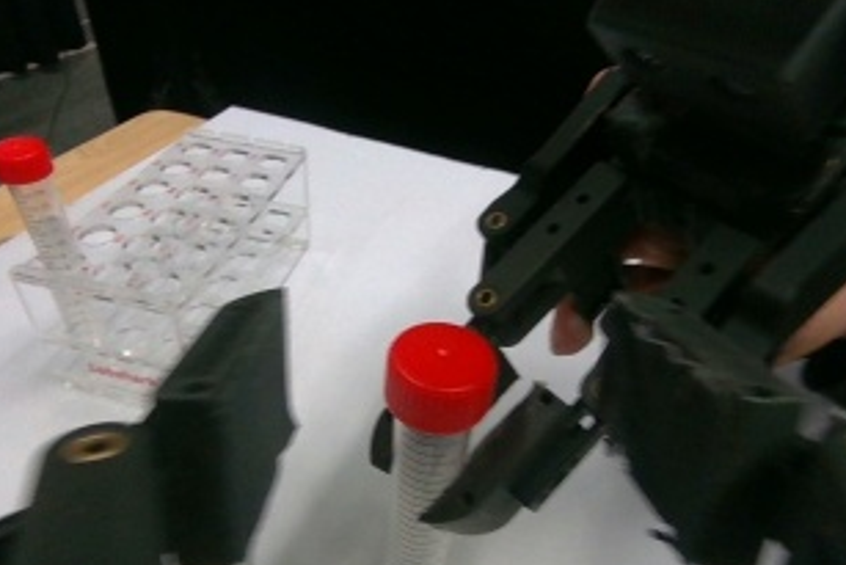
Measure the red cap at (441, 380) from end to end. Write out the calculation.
Physical size ~ 2.2 cm
Endpoints: (435, 431), (448, 324)
Size in pixels = sqrt((448 - 435)**2 + (431 - 324)**2) = 108 px
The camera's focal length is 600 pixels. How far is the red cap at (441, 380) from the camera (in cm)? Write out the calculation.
Distance from the camera = focal length * physical size / size in pixels = 600 * 2.2 / 108 = 12.2 cm
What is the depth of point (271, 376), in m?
0.091
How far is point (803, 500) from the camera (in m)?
0.064
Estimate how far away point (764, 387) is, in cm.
6.7
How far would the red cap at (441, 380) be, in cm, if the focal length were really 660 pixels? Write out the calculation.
Distance from the camera = focal length * physical size / size in pixels = 660 * 2.2 / 108 = 13.4 cm
